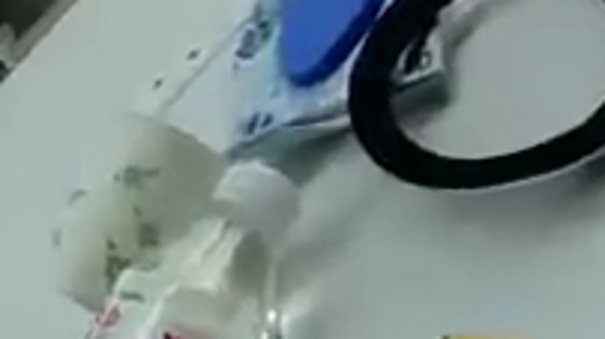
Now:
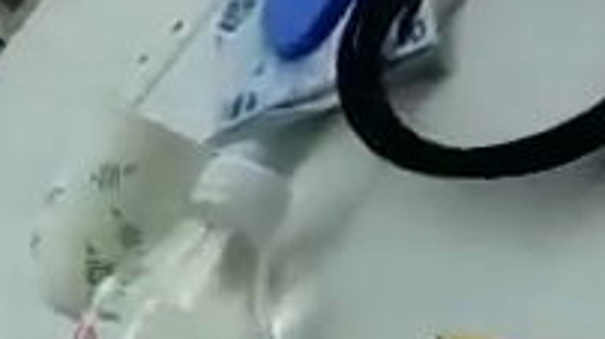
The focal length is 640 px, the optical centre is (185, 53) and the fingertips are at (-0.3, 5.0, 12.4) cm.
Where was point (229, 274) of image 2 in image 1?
[241, 271]
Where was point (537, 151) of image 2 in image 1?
[529, 162]
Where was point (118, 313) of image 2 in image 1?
[141, 294]
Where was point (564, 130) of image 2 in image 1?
[552, 145]
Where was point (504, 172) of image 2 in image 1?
[499, 179]
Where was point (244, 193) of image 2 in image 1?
[260, 195]
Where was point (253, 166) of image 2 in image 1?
[269, 172]
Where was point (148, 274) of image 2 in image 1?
[167, 265]
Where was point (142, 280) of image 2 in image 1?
[162, 269]
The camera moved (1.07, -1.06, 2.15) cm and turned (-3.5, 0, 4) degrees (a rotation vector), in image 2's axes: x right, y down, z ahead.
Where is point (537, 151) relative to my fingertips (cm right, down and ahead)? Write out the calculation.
In image 1: (529, 162)
Lens distortion: noticeable, but triangulation still works here
With the camera's turn undone = (529, 162) rotated by (3.5, 0, -4) degrees = (532, 98)
Parallax in y = 98 - 151 = -53 px
Pixels from centre = 98 - 53 = 45 px
Depth = (focal length * move down - pixels from centre * move ahead) / parallax = (640 * (-1.06) - 45 * 2.15) / (-53) = (-678.4 - 96.75) / (-53) = -775.15 / (-53) = 14.6 cm
Right of the camera ~ 9.1 cm
Down from the camera ~ 2.5 cm
From the fingertips = (right, down, depth) - fingertips = (9.1, 2.5, 14.6) - (-0.3, 5.0, 12.4) = (9.4, -2.5, 2.2) cm
Would closing now pinch that exact spot? no
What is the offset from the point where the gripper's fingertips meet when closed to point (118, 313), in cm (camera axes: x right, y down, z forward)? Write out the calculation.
In image 1: (141, 294)
Lens distortion: noticeable, but triangulation still works here
With the camera's turn undone = (141, 294) rotated by (3.5, 0, -4) degrees = (157, 253)
Parallax in y = 253 - 313 = -60 px
Pixels from centre = 253 - 53 = 200 px
Depth = (focal length * move down - pixels from centre * move ahead) / parallax = (640 * (-1.06) - 200 * 2.15) / (-60) = (-678.4 - 430) / (-60) = -1108.4 / (-60) = 18.5 cm
Right of the camera ~ -2.1 cm
Down from the camera ~ 8.0 cm
From the fingertips = (right, down, depth) - fingertips = (-2.1, 8.0, 18.5) - (-0.3, 5.0, 12.4) = (-1.8, 3.0, 6.1) cm
Would closing now pinch that exact spot? no
